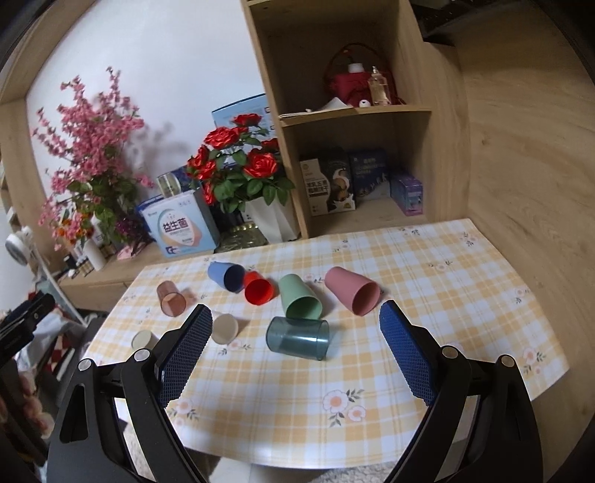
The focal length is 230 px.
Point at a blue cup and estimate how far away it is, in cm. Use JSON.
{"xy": [228, 275], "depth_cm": 54.5}
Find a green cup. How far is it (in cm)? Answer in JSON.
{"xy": [300, 292], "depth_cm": 40.9}
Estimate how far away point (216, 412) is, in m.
0.295
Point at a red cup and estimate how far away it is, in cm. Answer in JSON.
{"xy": [259, 291], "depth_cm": 51.5}
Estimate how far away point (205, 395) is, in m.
0.326
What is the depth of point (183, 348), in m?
0.081
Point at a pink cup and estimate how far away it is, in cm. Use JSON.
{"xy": [337, 277], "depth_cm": 44.1}
